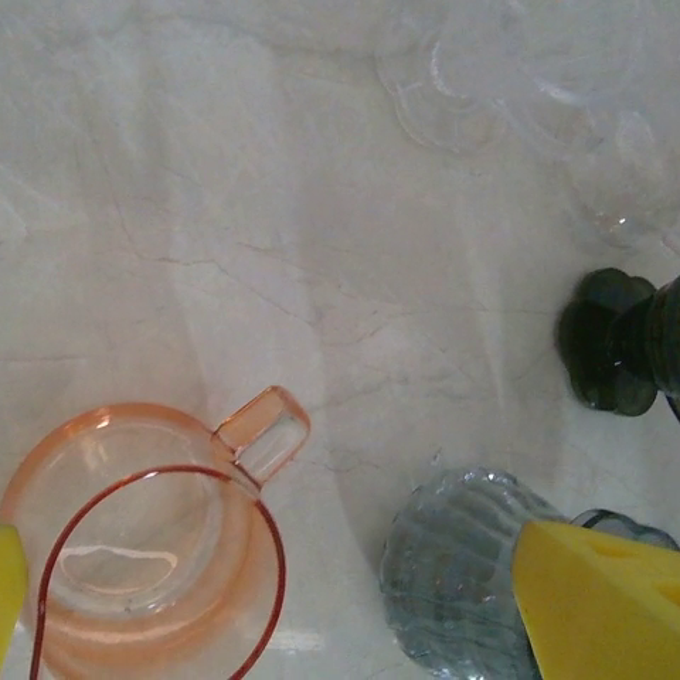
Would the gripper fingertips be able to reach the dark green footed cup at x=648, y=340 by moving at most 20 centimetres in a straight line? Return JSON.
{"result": false}
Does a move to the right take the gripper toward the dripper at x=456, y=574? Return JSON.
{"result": true}
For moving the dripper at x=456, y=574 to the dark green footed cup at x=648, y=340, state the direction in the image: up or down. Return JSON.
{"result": "up"}
